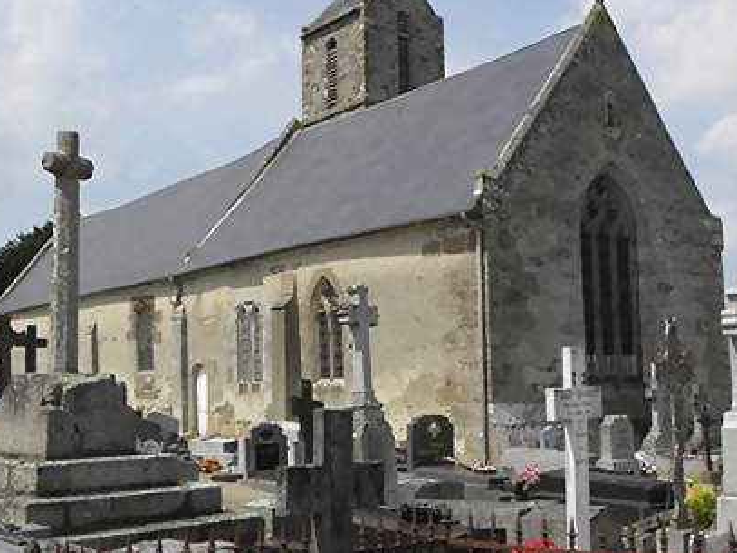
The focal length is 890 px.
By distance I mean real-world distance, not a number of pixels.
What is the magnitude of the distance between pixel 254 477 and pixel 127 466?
723 centimetres

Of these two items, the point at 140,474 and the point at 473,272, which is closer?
the point at 140,474

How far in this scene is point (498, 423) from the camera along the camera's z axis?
17.0 metres

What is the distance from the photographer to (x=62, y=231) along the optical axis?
8.79 metres

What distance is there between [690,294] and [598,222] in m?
3.37

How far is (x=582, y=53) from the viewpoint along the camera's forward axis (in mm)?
20597

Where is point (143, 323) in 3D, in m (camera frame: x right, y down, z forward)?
(-6.82, 1.43, 26.51)

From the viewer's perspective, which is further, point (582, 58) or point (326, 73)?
point (326, 73)

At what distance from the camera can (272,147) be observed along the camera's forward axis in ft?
91.6

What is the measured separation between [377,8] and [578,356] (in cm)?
2193

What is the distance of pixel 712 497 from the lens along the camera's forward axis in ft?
32.7

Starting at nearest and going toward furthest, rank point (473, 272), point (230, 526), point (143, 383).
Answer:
1. point (230, 526)
2. point (473, 272)
3. point (143, 383)

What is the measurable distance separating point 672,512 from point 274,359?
12.3m

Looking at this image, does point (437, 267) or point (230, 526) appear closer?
point (230, 526)

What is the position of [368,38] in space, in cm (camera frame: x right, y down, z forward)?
(-2, -754, 2842)

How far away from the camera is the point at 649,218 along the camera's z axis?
21.8 metres

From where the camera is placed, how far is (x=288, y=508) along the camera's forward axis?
4185 millimetres

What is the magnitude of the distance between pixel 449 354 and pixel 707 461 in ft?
18.6

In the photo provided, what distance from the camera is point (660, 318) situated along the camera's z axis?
71.1 ft

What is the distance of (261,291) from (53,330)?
530 inches

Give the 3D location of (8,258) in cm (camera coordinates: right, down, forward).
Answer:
(-1887, -96, 4527)

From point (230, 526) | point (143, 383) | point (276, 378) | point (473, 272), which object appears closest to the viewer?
point (230, 526)

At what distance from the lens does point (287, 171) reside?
26.1 meters
